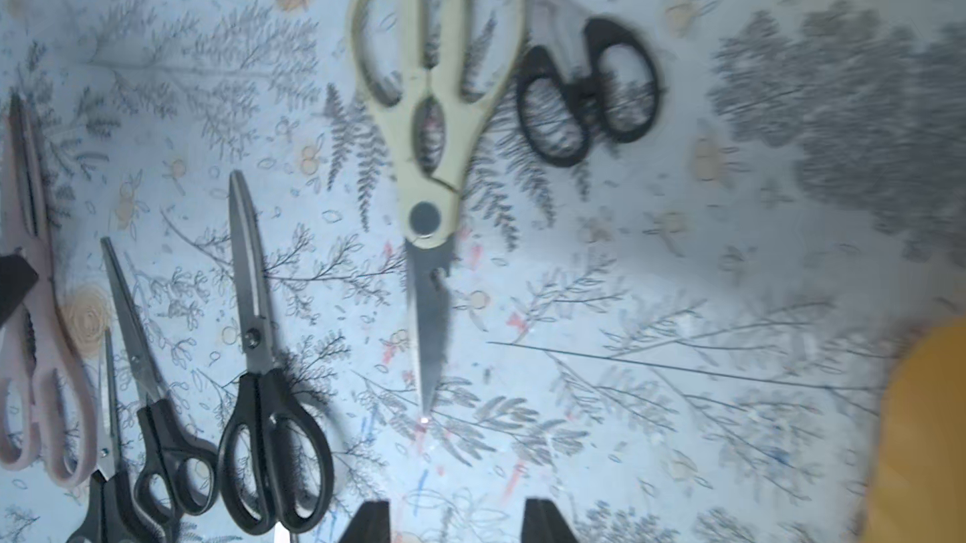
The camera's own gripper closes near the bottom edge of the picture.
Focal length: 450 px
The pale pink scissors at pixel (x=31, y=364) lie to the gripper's left.
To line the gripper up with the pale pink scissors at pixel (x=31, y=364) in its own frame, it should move 251 millimetres left and 77 millimetres down.
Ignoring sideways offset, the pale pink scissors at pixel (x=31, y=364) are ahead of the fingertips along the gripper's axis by 148 millimetres.
